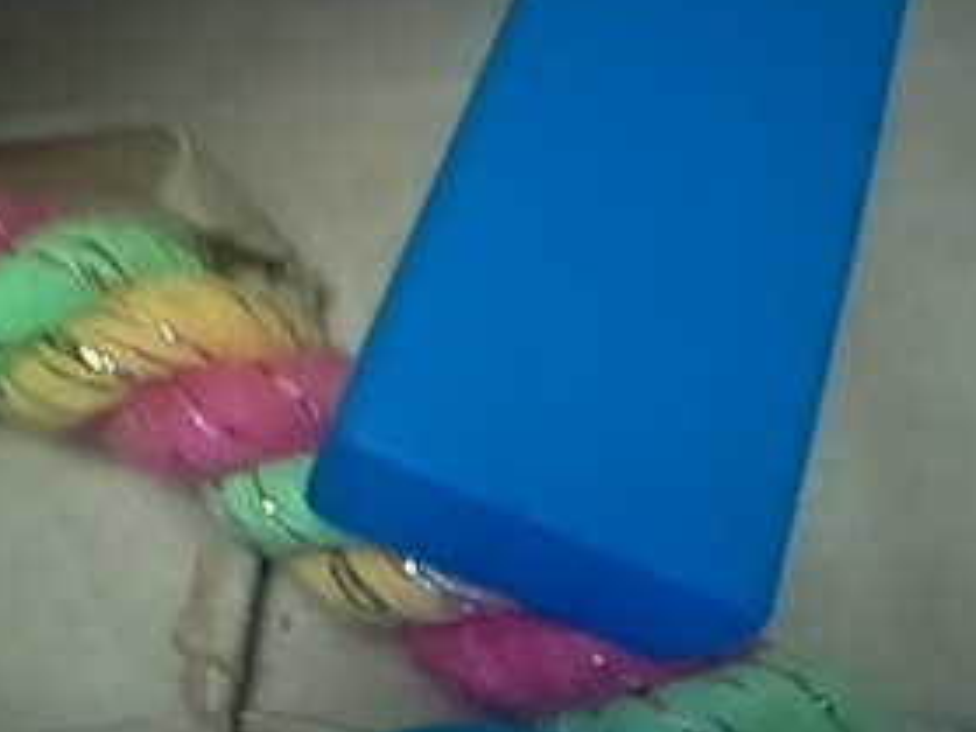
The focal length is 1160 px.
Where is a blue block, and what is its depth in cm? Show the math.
Position in the image: (589, 387)
Edge pixels: (449, 161), (837, 322)
Size in pixels = √((837 - 449)² + (322 - 161)²) = 420 px
Real size ≈ 2.8 cm
Distance = focal length · real size / size in pixels = 1160 · 2.8 / 420 = 7.7 cm
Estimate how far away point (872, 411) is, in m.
0.10
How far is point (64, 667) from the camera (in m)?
0.10
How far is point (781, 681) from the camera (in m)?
0.08
